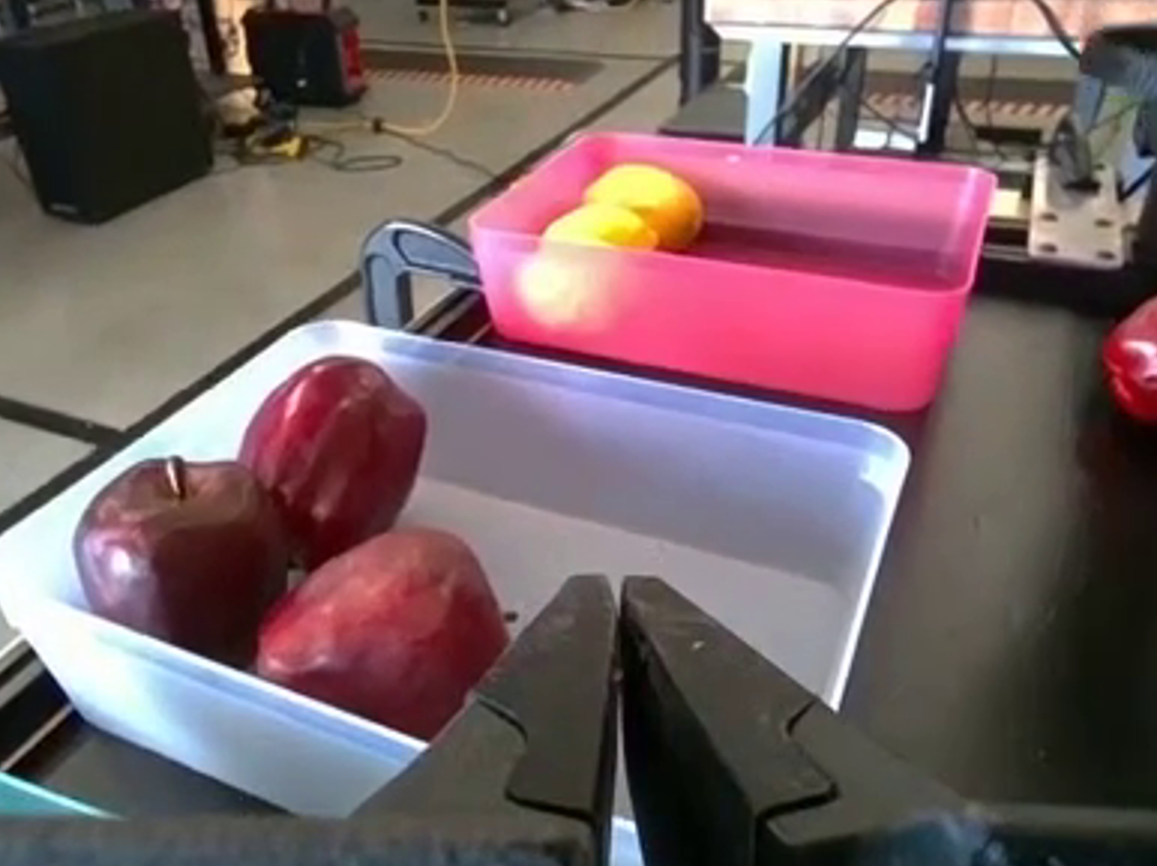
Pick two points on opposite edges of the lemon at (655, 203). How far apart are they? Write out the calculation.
True size ≈ 7.0 cm
Opposite edges: (605, 172), (697, 229)
Size in pixels = √((697 − 605)² + (229 − 172)²) = 108 px
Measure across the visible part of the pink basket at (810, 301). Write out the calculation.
True size ≈ 25.3 cm
Opposite edges: (476, 213), (967, 295)
Size in pixels = √((967 − 476)² + (295 − 213)²) = 498 px
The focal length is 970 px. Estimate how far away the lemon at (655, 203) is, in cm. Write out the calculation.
Distance = focal length × true size ÷ size in pixels = 970 × 7.0 ÷ 108 = 62.9 cm
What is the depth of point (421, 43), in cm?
522.1
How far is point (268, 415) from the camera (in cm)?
37.3
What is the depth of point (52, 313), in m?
2.670
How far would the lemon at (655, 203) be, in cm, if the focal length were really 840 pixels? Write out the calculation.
Distance = focal length × true size ÷ size in pixels = 840 × 7.0 ÷ 108 = 54.4 cm
